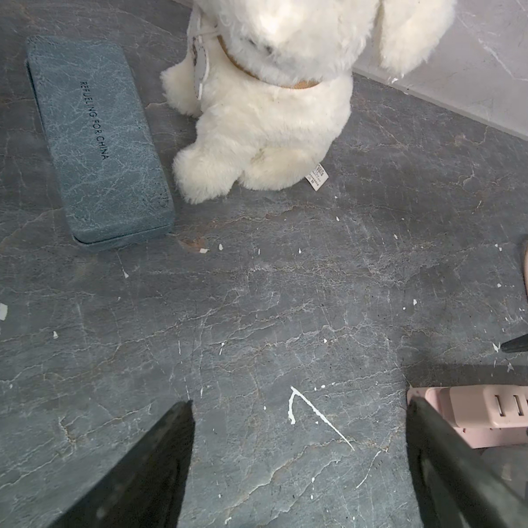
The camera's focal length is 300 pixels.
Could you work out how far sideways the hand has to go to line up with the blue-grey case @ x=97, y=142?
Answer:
0.146 m to the left
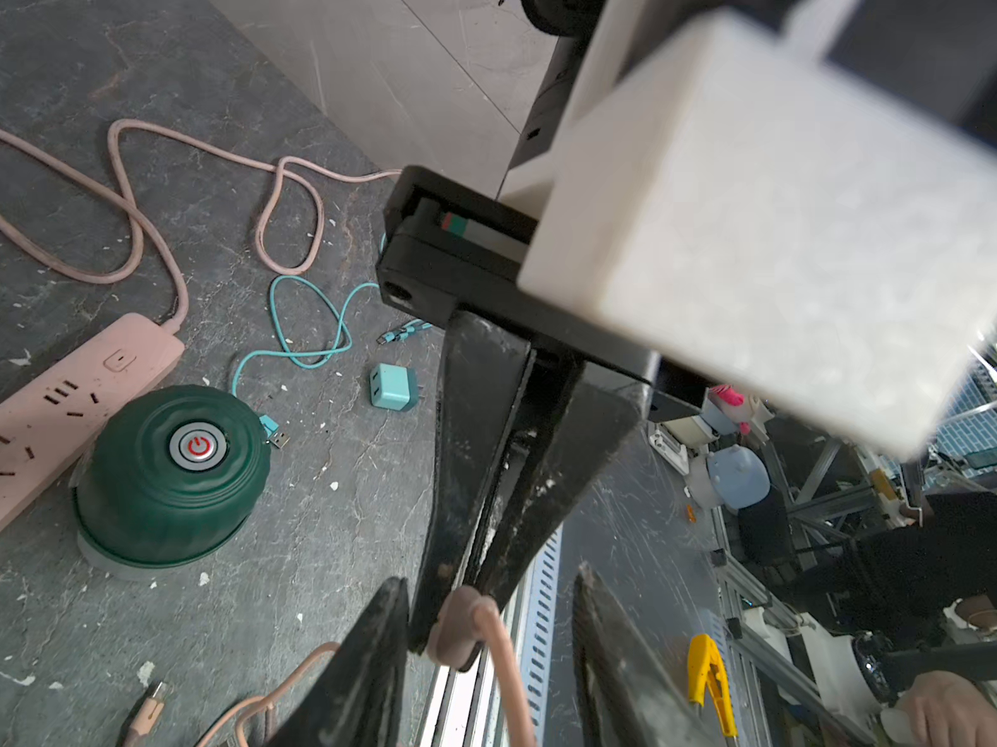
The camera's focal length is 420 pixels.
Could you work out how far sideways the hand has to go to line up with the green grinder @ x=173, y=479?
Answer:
0.158 m to the left
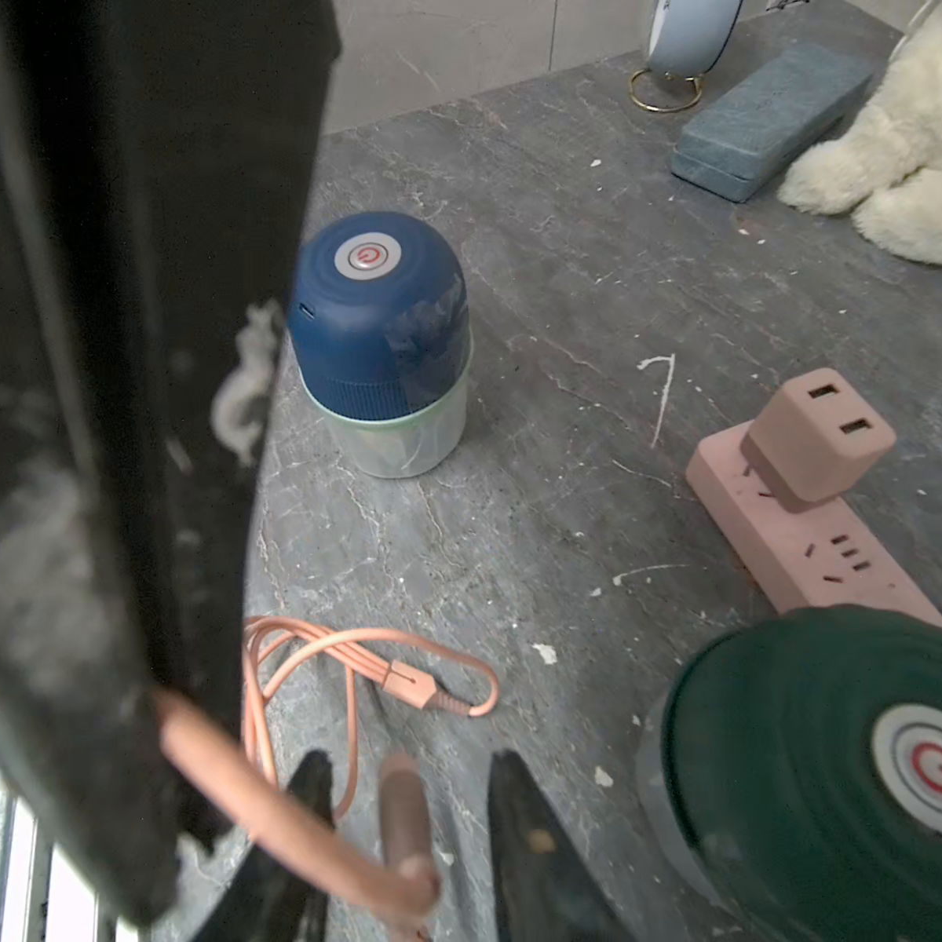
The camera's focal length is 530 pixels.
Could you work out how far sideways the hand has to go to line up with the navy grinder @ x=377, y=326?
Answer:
0.018 m to the left
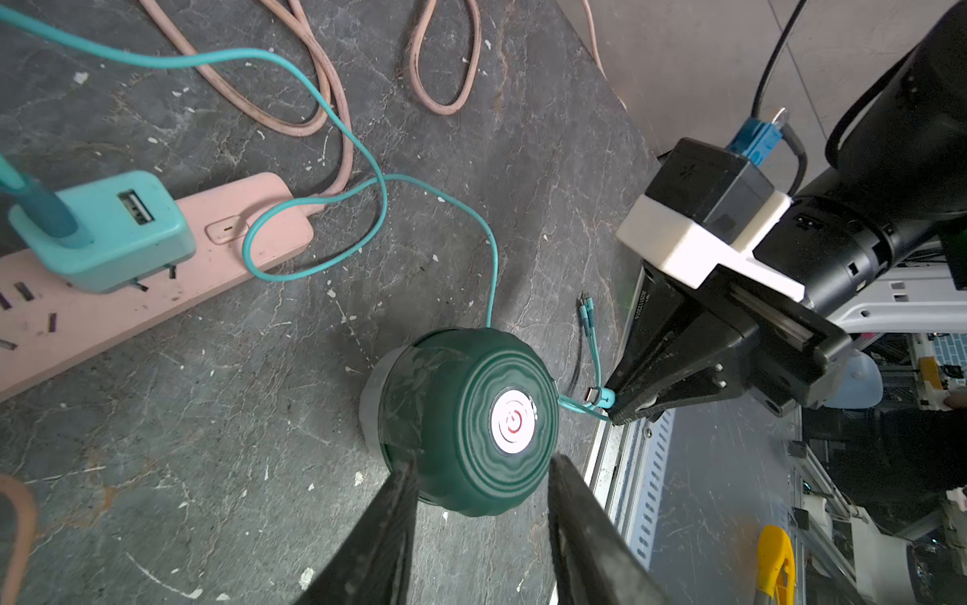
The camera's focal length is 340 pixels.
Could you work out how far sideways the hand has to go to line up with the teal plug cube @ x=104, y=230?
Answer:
0.134 m to the left
